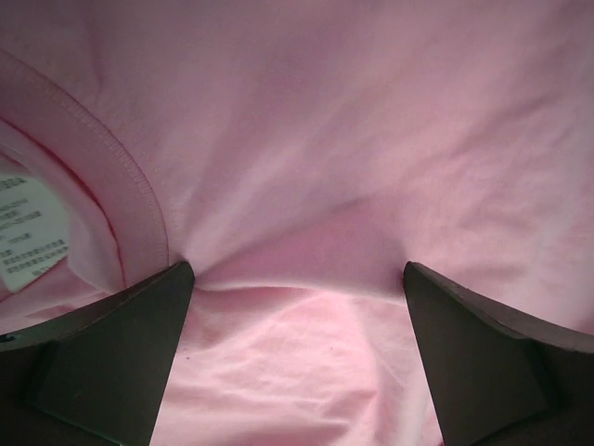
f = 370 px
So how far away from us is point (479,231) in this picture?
17.2 cm
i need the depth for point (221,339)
15.7 cm
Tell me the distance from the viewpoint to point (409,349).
19.1 cm
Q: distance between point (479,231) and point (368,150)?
7.5 cm
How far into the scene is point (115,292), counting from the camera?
13.4 cm
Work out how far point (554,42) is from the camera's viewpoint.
13.2 cm
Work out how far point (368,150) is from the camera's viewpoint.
13.8 cm
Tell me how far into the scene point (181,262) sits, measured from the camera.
13.9 cm
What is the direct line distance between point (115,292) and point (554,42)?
18.6 cm
